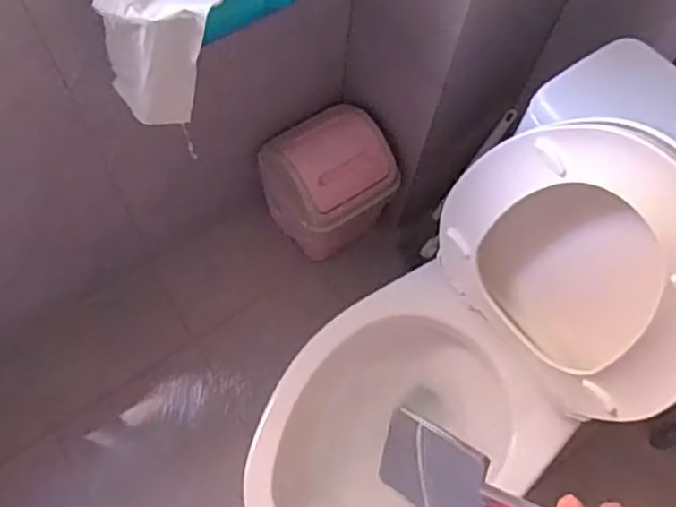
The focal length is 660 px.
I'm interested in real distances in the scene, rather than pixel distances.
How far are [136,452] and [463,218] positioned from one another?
0.847 metres

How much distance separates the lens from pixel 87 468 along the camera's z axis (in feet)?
4.364

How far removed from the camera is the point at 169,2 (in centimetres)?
67.5

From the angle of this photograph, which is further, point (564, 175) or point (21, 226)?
point (21, 226)

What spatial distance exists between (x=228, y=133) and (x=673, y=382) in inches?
32.47

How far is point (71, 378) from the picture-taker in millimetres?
1300

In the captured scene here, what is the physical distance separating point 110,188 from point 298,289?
1.594 feet

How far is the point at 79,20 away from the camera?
81.7 centimetres

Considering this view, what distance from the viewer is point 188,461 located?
1.368 meters

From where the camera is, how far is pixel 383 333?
1.127 metres

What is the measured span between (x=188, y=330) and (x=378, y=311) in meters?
0.502

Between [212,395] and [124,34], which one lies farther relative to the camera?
[212,395]

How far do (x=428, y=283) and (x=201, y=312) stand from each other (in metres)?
0.536

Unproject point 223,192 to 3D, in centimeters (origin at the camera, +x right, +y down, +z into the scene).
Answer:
(-22.5, -12.3, 128.2)

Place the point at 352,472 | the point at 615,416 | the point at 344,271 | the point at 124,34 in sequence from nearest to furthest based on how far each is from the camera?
the point at 124,34
the point at 615,416
the point at 352,472
the point at 344,271

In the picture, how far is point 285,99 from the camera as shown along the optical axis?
123.0 cm

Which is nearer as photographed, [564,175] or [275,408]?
[564,175]

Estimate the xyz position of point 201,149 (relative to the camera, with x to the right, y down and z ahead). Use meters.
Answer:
(-0.256, -0.196, 1.209)

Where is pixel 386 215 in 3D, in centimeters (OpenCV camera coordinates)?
(10.7, -8.9, 147.4)

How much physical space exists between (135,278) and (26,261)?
20.2 centimetres

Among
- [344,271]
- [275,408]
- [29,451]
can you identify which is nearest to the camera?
[275,408]

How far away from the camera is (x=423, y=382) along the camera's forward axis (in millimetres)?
1115

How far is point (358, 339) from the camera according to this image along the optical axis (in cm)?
112.2
